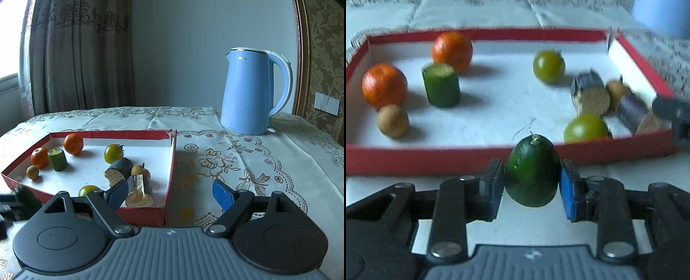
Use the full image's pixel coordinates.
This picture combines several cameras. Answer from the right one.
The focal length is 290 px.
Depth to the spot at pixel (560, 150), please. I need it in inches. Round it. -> That's 8 inches.
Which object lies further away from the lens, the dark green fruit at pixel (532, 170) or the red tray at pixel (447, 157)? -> That's the red tray.
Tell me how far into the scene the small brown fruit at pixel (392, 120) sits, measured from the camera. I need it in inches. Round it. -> Its depth is about 9 inches.
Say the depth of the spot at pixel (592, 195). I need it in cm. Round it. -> Maybe 10 centimeters.
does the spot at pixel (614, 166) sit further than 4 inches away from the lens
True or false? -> True
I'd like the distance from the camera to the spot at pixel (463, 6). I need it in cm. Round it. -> I'd say 47 centimeters.
